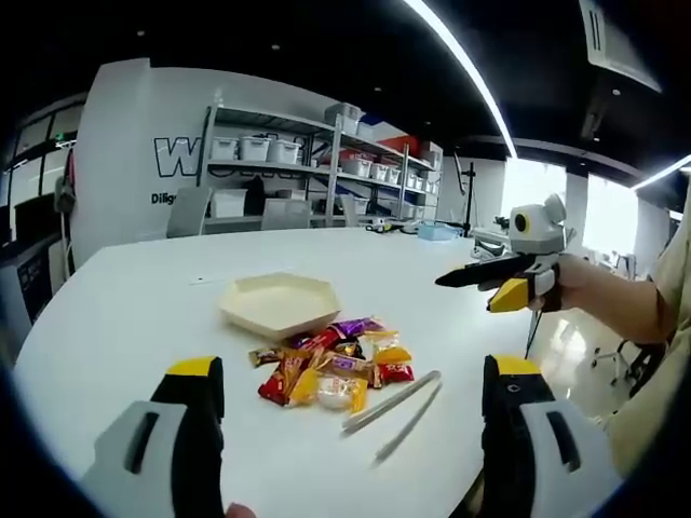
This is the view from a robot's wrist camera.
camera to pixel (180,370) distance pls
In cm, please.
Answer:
7.3 centimeters.
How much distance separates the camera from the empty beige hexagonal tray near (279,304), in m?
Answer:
0.394 meters.
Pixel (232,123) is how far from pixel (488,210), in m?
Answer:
5.063 meters.
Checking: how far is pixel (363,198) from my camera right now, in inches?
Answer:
136.9 inches.
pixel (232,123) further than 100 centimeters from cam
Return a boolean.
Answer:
True
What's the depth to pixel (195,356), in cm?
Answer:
22.4 centimeters.
